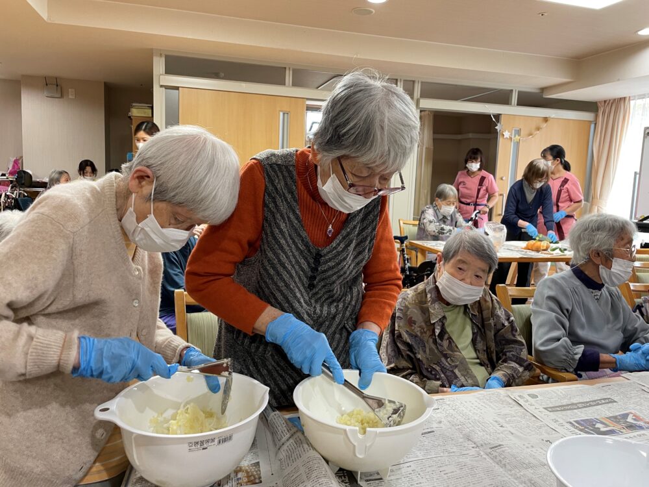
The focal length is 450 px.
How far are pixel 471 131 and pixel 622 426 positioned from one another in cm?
932

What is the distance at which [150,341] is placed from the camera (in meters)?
1.09

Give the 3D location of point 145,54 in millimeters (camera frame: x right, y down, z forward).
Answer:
(-2088, -2194, 5277)

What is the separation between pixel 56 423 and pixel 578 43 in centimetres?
601

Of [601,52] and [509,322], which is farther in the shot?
[601,52]

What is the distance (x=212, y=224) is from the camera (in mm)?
1030

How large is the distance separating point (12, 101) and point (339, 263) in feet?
29.5

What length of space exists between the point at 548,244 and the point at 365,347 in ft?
11.2

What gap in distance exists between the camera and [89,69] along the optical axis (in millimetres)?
6422

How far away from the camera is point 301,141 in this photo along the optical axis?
5.87m

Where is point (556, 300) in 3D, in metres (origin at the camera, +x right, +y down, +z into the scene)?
(0.95, 0.23, 1.86)

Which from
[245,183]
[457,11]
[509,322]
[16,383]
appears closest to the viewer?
[16,383]

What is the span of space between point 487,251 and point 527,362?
450 mm

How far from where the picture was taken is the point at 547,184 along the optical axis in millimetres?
4508

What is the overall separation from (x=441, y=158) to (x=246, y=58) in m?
5.97

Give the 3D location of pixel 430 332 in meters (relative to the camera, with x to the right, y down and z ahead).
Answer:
(0.41, 0.34, 1.76)

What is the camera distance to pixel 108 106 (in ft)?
26.6

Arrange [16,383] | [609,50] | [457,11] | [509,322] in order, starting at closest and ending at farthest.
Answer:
[16,383], [509,322], [457,11], [609,50]

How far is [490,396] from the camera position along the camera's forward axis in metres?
1.28

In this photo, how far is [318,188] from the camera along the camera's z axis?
3.55 feet

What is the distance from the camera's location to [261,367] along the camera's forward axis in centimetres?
115

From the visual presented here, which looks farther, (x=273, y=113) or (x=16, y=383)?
(x=273, y=113)

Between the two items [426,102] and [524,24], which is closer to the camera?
[524,24]
